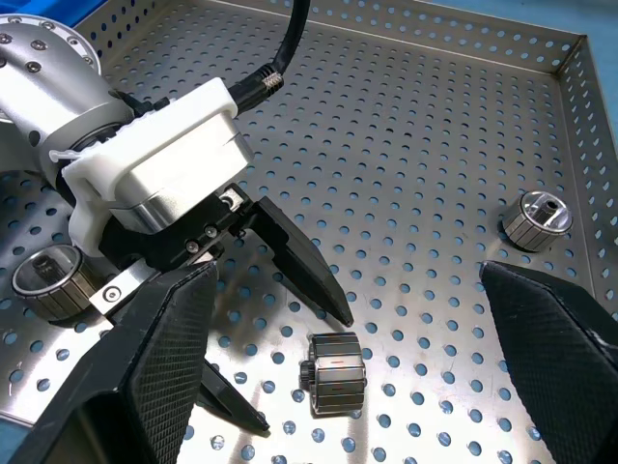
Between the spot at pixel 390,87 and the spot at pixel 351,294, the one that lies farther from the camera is the spot at pixel 390,87.
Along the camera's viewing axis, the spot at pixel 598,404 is 6.1 cm out.
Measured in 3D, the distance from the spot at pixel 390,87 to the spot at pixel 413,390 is 25.6 cm.
